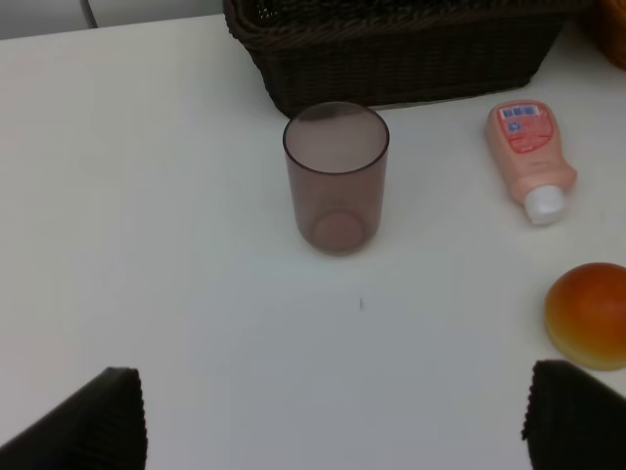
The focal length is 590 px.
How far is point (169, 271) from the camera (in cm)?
43.1
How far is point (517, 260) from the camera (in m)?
0.428
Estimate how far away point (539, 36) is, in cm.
47.5
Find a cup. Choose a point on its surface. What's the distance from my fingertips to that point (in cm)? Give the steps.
Where the fingertips would meet: pixel (334, 383), depth ≈ 12.4 cm
Cup: pixel (335, 176), depth ≈ 35.7 cm
Ahead = object depth - fingertip depth = 35.7 - 12.4 = 23.3 cm
Right of the fingertips ≈ 0.7 cm
Down from the fingertips ≈ -6.7 cm
Distance = √(ahead² + right² + down²) = √(23.3² + 0.7² + (-6.7)²) = 24.3 cm
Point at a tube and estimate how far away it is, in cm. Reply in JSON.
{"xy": [528, 158], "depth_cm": 44.3}
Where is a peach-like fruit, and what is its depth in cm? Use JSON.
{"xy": [587, 313], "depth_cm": 35.0}
